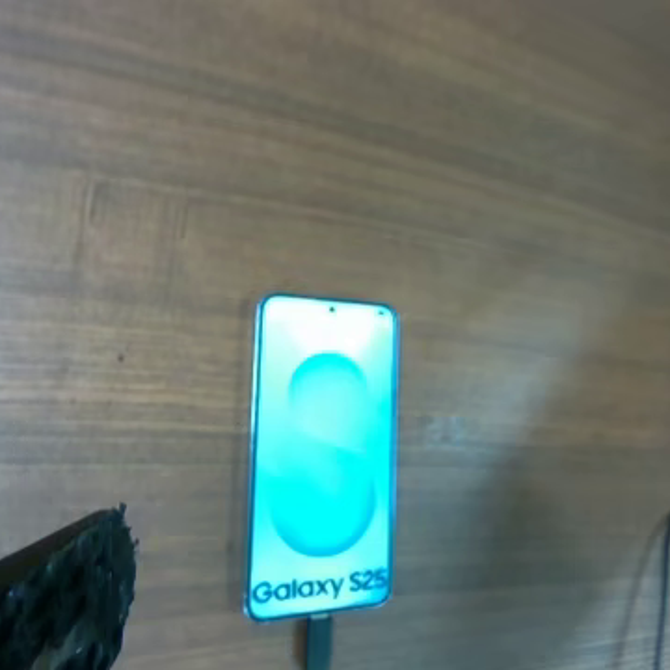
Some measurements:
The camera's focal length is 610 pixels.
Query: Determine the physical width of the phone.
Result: 68 mm.
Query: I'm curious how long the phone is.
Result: 143 mm.
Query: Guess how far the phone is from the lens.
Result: 286 mm.
